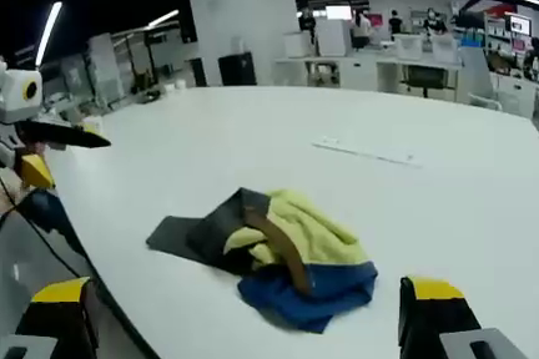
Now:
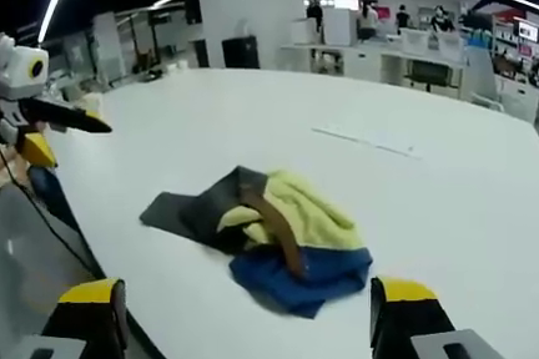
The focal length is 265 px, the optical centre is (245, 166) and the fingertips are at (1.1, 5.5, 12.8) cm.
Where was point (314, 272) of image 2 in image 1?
[320, 288]
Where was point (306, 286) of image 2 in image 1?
[313, 302]
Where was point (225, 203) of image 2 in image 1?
[229, 225]
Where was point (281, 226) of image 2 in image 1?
[286, 245]
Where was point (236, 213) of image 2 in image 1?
[241, 235]
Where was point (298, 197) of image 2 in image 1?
[302, 216]
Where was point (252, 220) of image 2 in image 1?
[257, 240]
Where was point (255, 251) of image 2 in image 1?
[262, 271]
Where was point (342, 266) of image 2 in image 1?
[347, 281]
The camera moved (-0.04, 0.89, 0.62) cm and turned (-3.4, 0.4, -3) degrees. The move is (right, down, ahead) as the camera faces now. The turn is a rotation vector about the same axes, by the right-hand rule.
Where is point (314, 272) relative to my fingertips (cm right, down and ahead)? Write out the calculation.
In image 1: (320, 288)
Lens distortion: too large to triangulate
Depth ~ 27.8 cm
Right of the camera ~ 7.9 cm
Down from the camera ~ 12.1 cm
From the fingertips = (right, down, depth) - fingertips = (7.9, 12.1, 27.8) - (1.1, 5.5, 12.8) = (6.8, 6.6, 15.0) cm
Between the fingers? no
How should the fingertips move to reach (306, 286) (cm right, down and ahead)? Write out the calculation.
In image 1: (313, 302)
Lens distortion: too large to triangulate
Depth ~ 27.3 cm
Right of the camera ~ 6.9 cm
Down from the camera ~ 13.6 cm
From the fingertips = (right, down, depth) - fingertips = (6.9, 13.6, 27.3) - (1.1, 5.5, 12.8) = (5.8, 8.1, 14.5) cm
Between the fingers? no
